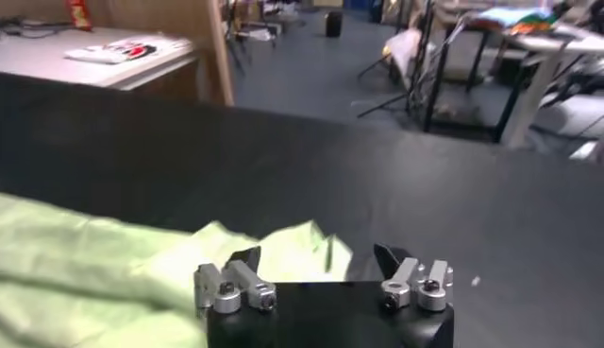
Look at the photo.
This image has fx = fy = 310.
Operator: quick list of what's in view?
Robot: A gripper, a crumpled cloth on a dark table, a white-topped desk, and some cluttered furniture in the background.
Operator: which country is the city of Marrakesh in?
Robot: Marrakesh is in Morocco.
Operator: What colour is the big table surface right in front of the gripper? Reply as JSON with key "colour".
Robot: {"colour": "black"}
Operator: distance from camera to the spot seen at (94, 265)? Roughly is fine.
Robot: 29 cm
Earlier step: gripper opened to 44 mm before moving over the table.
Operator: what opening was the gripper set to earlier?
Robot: 44 mm
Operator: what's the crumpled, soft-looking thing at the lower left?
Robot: a piece of fabric
